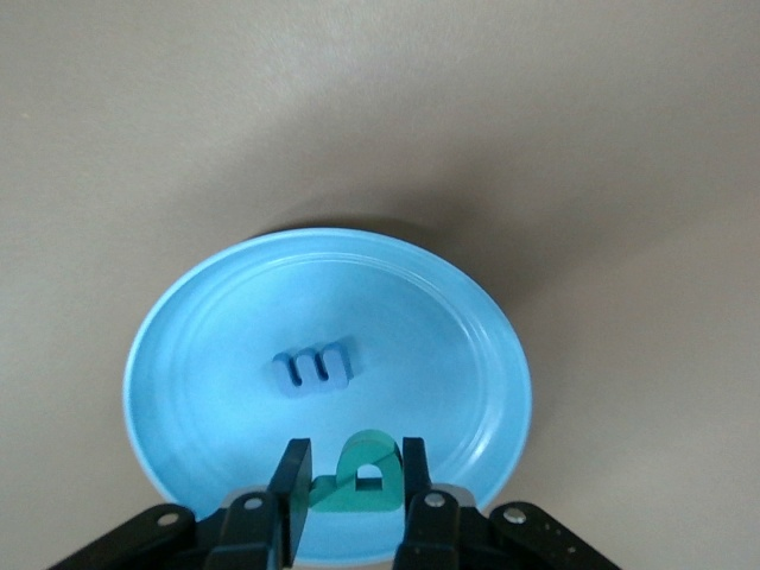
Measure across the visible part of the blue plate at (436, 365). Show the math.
Actual span: about 18.7 cm
Opposite edges: (125, 377), (525, 364)
Span in the image = sqrt((525 - 125)^2 + (377 - 364)^2) = 400 px
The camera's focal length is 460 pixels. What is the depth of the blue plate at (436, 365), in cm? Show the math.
Distance = focal length * actual span / span in the image = 460 * 18.7 / 400 = 21.5 cm
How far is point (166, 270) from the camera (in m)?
0.220
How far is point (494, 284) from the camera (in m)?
0.230
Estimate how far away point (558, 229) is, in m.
0.222
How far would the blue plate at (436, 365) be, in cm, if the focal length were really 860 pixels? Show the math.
Distance = focal length * actual span / span in the image = 860 * 18.7 / 400 = 40.2 cm
